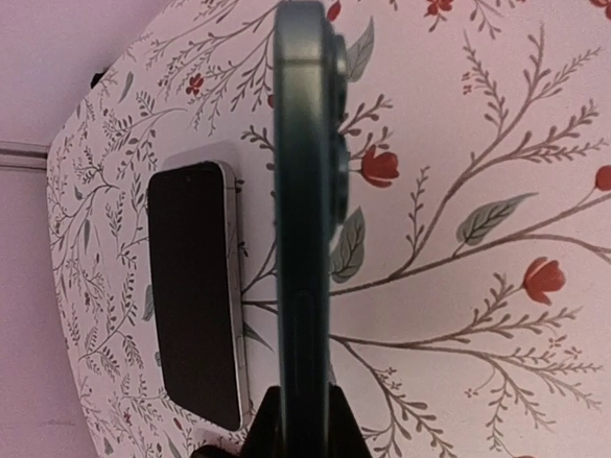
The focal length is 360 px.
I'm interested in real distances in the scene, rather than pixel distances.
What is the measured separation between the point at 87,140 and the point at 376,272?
0.951 ft

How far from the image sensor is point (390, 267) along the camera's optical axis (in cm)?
13.3

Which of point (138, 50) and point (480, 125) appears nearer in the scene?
point (480, 125)

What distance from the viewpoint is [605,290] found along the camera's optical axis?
8.9 centimetres

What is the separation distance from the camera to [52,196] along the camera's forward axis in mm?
340

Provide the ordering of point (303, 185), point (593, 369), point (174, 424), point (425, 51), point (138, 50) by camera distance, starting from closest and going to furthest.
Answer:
1. point (303, 185)
2. point (593, 369)
3. point (425, 51)
4. point (174, 424)
5. point (138, 50)

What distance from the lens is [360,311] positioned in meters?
0.14

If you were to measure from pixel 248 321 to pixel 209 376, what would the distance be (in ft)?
0.14

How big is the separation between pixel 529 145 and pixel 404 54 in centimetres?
6.0

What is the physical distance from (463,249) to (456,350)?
0.04 m

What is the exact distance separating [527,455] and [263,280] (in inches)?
5.51

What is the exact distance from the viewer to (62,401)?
0.35 meters

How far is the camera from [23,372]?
0.32m

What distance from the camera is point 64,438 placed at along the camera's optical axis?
330 millimetres

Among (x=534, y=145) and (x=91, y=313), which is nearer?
(x=534, y=145)

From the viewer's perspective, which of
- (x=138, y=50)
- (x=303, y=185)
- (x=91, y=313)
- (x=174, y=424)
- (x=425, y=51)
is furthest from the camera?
(x=91, y=313)

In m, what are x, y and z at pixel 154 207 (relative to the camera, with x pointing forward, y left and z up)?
(0.198, 0.090, 0.013)

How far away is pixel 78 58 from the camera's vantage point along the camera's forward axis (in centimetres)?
25.9

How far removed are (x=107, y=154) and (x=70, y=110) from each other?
150mm

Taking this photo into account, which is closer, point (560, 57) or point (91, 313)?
point (560, 57)

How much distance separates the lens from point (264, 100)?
0.16 meters

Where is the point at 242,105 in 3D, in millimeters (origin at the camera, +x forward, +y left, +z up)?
(172, 32, 63)

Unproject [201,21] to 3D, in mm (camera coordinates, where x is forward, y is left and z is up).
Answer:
(193, 66, 132)
